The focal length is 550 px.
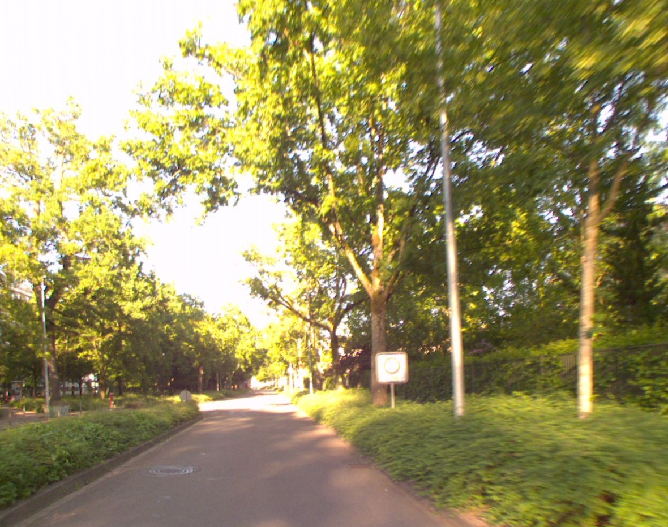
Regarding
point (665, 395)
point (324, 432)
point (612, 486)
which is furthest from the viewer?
point (324, 432)

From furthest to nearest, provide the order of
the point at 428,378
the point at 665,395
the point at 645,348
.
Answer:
the point at 428,378, the point at 645,348, the point at 665,395

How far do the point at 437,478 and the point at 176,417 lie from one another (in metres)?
14.2

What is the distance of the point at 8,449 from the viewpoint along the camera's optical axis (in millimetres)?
6006

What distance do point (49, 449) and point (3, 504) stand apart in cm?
212

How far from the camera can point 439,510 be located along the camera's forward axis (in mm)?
6077

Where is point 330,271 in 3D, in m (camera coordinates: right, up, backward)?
(-0.25, -0.42, -25.11)

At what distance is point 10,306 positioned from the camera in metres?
25.5

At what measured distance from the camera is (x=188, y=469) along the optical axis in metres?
9.54

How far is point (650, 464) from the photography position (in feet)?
14.9

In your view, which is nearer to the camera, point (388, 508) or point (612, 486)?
point (612, 486)

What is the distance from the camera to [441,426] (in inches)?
292

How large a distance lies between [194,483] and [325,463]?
304cm

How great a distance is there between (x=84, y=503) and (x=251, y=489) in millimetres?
2299

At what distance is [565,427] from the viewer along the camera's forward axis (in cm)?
558

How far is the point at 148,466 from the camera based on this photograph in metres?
9.66

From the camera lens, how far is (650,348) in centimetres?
1139

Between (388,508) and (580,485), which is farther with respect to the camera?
(388,508)

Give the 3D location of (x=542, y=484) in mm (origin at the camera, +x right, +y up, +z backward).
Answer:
(1815, -1904, -4706)

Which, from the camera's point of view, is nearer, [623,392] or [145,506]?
[145,506]

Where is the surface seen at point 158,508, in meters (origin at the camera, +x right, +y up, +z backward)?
(-2.23, -3.01, -6.31)

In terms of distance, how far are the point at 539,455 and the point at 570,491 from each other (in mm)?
656

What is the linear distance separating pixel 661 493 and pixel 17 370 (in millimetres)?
65185
